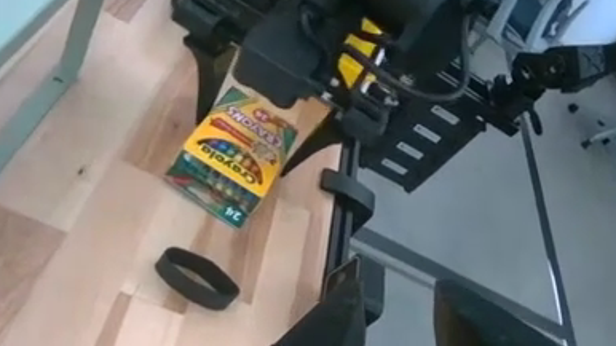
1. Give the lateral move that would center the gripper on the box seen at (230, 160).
110 mm to the left
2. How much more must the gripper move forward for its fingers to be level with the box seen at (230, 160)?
300 mm
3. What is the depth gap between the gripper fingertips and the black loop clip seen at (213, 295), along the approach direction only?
211 mm
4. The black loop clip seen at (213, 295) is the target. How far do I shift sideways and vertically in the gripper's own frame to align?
107 mm to the left, then 117 mm down
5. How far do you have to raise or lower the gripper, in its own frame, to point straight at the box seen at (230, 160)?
46 mm down
